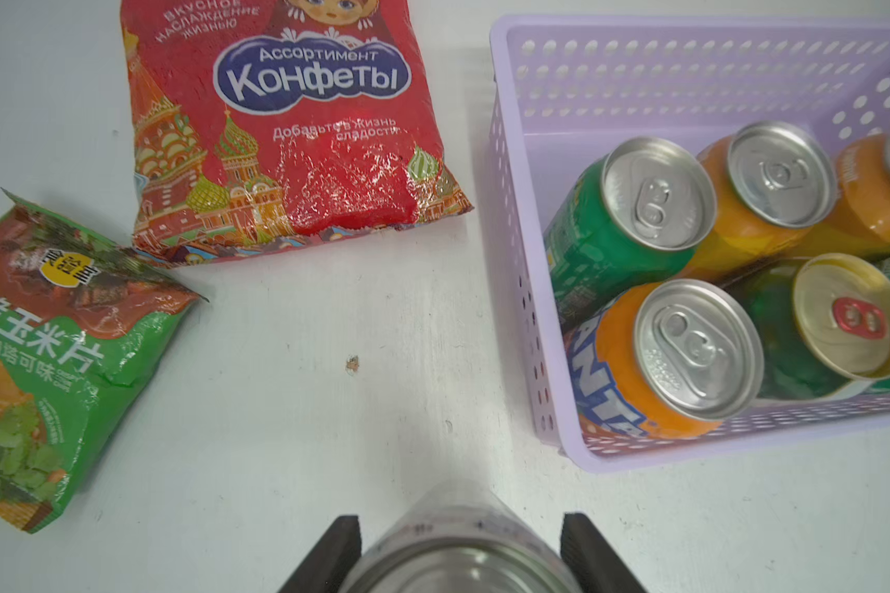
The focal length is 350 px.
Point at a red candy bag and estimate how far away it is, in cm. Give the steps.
Pixel: (287, 143)
Opposite edges: (134, 128), (432, 112)
Size in pixels = √((432 − 134)² + (128 − 112)²) = 298 px
Physical size ≈ 19.3 cm
Distance from the camera = focal length × physical size / size in pixels = 350 × 19.3 / 298 = 22.7 cm
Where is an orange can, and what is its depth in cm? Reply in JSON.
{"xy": [666, 364], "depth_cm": 14.0}
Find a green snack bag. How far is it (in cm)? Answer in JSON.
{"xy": [48, 319], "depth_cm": 19.3}
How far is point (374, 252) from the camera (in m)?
0.261
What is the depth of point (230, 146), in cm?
21.6
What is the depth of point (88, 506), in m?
0.207
